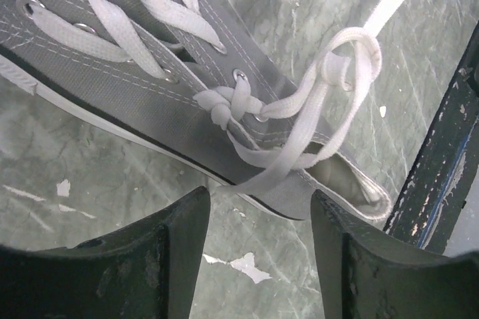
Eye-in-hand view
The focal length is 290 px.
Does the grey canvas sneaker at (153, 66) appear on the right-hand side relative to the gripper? No.
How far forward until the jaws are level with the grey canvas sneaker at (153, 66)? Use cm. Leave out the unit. 1.7
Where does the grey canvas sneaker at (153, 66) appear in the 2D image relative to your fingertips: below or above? Above.
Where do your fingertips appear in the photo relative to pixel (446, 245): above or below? Above.
